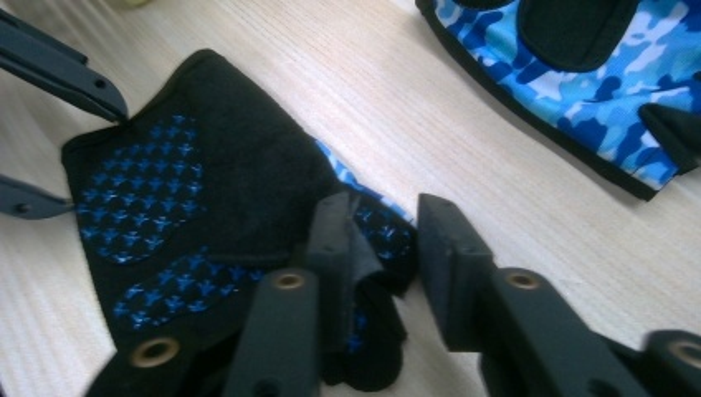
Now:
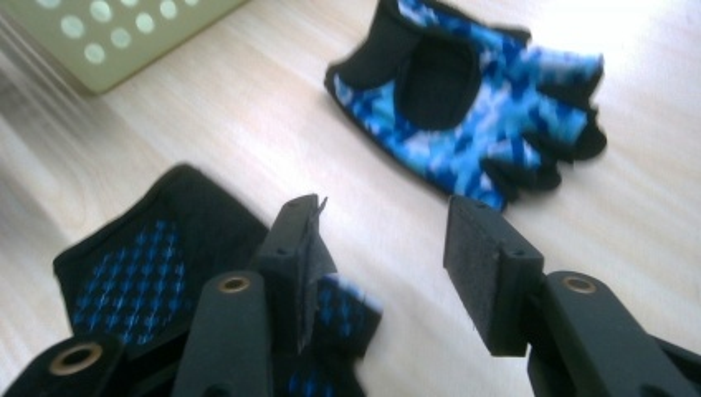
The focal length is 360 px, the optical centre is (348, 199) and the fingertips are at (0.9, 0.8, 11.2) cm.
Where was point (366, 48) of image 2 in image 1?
out of view
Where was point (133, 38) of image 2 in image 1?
out of view
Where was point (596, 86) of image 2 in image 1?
out of view
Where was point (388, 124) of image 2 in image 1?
[505, 54]
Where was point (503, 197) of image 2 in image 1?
[676, 165]
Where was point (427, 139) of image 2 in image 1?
[558, 78]
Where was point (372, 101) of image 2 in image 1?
[487, 23]
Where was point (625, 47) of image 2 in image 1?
out of view
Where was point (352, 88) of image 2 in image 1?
[462, 4]
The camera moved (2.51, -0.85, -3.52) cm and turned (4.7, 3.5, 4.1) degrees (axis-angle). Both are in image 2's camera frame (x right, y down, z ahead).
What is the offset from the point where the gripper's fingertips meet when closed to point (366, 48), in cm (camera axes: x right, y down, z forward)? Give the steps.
Match in image 1: out of view, so can't triangulate
Estimated depth ≈ 17.3 cm
Right of the camera = (x - centre x) × depth / focal length = (366 - 348) × 17.3 / 360 = 0.9 cm
Down from the camera = (y - centre y) × depth / focal length = (48 - 199) × 17.3 / 360 = -7.3 cm
From the fingertips = (right, down, depth) - fingertips = (0.9, -7.3, 17.3) - (0.9, 0.8, 11.2) = (0.0, -8.1, 6.1) cm
Would the fingertips close on that exact spot? no
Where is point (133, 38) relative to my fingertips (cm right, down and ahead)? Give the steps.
Match in image 1: out of view, so can't triangulate
Estimated depth ≈ 19.0 cm
Right of the camera ≈ -11.5 cm
Down from the camera ≈ -8.6 cm
From the fingertips = (right, down, depth) - fingertips = (-11.5, -8.6, 19.0) - (0.9, 0.8, 11.2) = (-12.4, -9.4, 7.8) cm
Would the fingertips close on that exact spot? no
